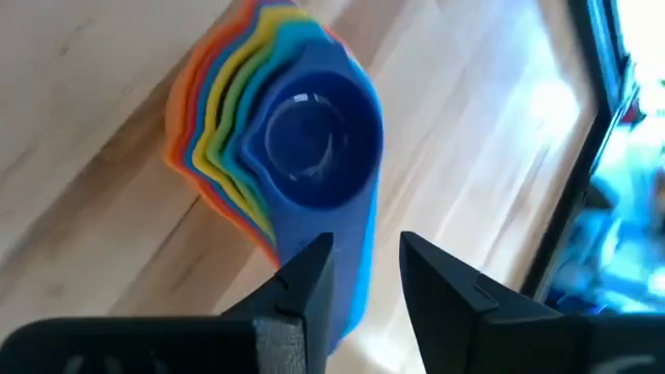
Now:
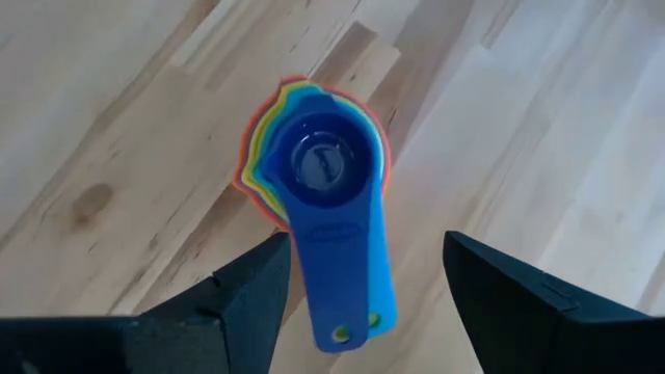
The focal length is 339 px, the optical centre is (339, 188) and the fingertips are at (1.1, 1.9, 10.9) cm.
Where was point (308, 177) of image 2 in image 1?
[281, 159]
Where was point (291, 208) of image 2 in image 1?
[279, 214]
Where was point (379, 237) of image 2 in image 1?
[369, 246]
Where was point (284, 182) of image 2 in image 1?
[269, 173]
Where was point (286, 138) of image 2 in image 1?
[274, 103]
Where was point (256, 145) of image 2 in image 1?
[219, 104]
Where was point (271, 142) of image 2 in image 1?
[255, 107]
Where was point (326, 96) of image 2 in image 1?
[337, 46]
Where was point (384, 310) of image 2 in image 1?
[357, 314]
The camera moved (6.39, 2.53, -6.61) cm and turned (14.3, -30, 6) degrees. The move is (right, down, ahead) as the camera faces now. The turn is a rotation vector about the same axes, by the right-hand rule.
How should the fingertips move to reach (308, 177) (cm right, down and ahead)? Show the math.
In image 1: (281, 159)
Lens distortion: small
Without the rotation = (281, 159) rotated by (-14.3, 30, -6) degrees = (467, 243)
Disparity in x = 467 - 308 = 159 px
Pixels from centre = 467 - 339 = 128 px
Depth = (focal length × move right - pixels from centre × move ahead) / disparity = (339 × 6.39 - 128 × (-6.61)) / 159 = (2166.21 - (-846.08)) / 159 = 3012.29 / 159 = 18.9 cm
Right of the camera = (x - centre x) × depth / focal length = (308 - 339) × 18.9 / 339 = -1.7 cm
Down from the camera = (y - centre y) × depth / focal length = (177 - 188) × 18.9 / 339 = -0.6 cm
Offset = (right, down, depth) - fingertips = (-1.7, -0.6, 18.9) - (1.1, 1.9, 10.9) = (-2.8, -2.5, 8.0) cm
Between the fingers? no
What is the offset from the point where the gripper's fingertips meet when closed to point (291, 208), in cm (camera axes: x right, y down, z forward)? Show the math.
In image 1: (279, 214)
Lens distortion: small
Without the rotation = (279, 214) rotated by (-14.3, 30, -6) degrees = (473, 305)
Disparity in x = 473 - 291 = 182 px
Pixels from centre = 473 - 339 = 134 px
Depth = (focal length × move right - pixels from centre × move ahead) / disparity = (339 × 6.39 - 134 × (-6.61)) / 182 = (2166.21 - (-885.74)) / 182 = 3051.95 / 182 = 16.8 cm
Right of the camera = (x - centre x) × depth / focal length = (291 - 339) × 16.8 / 339 = -2.4 cm
Down from the camera = (y - centre y) × depth / focal length = (208 - 188) × 16.8 / 339 = 1.0 cm
Offset = (right, down, depth) - fingertips = (-2.4, 1.0, 16.8) - (1.1, 1.9, 10.9) = (-3.5, -0.9, 5.9) cm
Between the fingers? no
